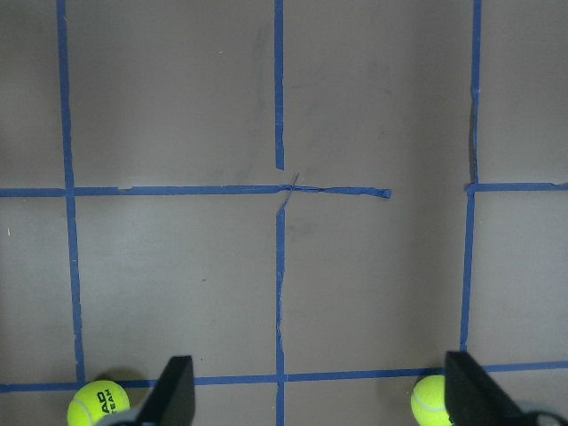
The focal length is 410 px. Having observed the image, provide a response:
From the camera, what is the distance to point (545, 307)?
55.2cm

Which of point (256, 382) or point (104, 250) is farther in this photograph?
point (256, 382)

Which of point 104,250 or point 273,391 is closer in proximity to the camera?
point 104,250

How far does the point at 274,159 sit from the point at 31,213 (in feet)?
0.974

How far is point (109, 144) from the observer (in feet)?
1.596

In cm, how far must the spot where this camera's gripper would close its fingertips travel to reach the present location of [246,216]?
35.8

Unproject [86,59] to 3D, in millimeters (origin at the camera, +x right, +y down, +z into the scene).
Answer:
(-229, -177, 473)

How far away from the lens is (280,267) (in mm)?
519

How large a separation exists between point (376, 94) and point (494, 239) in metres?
0.242

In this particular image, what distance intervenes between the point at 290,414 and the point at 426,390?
0.583 ft

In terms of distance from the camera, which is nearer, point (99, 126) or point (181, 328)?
point (99, 126)

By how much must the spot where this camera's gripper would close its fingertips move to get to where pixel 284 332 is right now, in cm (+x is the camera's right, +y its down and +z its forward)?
(-1.4, 9.5, 36.9)

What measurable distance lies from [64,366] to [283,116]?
0.414 metres

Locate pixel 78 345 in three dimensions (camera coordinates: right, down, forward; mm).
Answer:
(-259, 166, 514)

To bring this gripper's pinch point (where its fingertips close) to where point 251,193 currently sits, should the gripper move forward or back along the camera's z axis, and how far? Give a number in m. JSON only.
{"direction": "forward", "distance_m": 0.346}

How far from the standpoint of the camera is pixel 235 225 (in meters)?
0.509

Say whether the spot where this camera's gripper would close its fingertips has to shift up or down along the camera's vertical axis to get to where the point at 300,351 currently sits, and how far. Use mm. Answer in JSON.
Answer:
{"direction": "down", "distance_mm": 122}

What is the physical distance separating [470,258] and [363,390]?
22.4cm

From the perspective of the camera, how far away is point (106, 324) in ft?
1.686

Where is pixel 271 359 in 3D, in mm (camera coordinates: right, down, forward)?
(-19, 189, 533)

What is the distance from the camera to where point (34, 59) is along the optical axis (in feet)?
1.536

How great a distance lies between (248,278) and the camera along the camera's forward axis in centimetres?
51.8

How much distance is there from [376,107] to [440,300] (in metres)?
0.262

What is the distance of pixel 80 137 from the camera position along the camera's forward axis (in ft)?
1.584

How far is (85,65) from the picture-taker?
47.4cm
